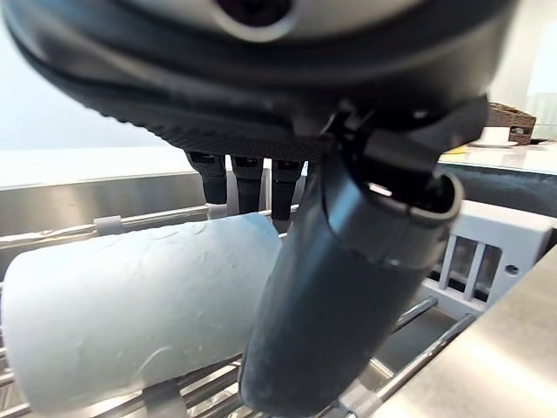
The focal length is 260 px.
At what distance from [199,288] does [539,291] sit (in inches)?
6.35

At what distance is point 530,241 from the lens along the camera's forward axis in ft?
0.60

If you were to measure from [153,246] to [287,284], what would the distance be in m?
0.07

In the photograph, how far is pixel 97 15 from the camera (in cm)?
3.8

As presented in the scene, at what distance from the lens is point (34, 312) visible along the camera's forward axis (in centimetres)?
9.4

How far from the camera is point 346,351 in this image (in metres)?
0.07

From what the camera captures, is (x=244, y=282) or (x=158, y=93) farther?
(x=244, y=282)

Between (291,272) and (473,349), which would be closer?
(291,272)

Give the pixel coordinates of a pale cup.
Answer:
[130,311]

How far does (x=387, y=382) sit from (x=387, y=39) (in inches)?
4.54

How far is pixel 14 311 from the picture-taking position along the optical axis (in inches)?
3.70

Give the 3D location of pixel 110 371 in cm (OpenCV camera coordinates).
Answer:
(-6.8, 5.7, 10.0)

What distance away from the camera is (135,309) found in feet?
0.34

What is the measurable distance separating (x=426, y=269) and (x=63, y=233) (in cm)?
28.8

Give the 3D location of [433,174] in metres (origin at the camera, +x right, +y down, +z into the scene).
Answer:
(0.033, -0.010, 0.060)

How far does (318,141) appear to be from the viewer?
6.4 centimetres

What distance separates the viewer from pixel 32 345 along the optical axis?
3.62 inches

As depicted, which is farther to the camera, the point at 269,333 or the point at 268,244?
the point at 268,244
